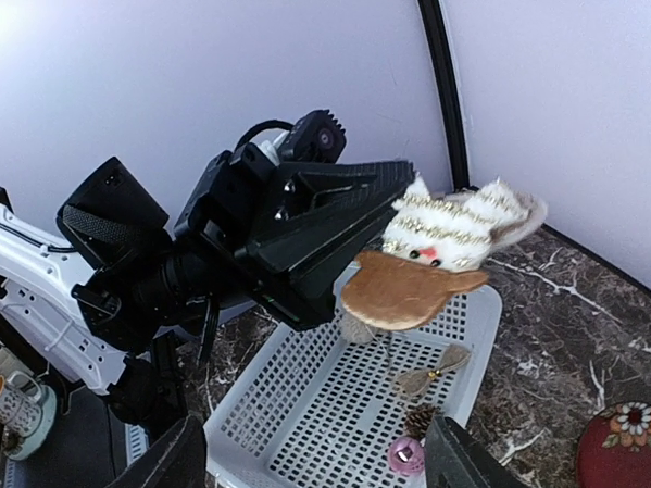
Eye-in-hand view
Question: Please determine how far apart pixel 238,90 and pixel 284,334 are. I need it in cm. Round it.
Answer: 38

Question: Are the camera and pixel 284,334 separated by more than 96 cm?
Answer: Nope.

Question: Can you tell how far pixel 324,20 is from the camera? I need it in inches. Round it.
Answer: 22

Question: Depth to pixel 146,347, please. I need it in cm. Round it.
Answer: 26

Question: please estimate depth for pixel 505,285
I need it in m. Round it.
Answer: 0.55

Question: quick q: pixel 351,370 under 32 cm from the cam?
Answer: Nope.

